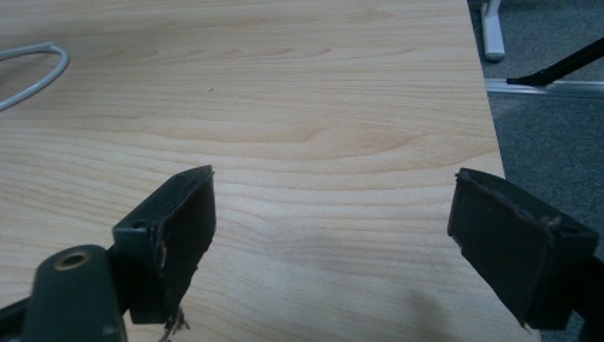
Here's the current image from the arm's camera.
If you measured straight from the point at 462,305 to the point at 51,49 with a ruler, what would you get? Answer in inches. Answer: 16.8 inches
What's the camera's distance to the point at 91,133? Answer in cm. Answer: 21.5 centimetres
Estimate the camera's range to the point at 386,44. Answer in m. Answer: 0.241 metres
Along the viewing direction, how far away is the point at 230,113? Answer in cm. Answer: 20.8 centimetres
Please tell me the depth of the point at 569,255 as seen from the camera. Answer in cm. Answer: 6.0 centimetres
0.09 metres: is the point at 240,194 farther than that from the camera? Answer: yes
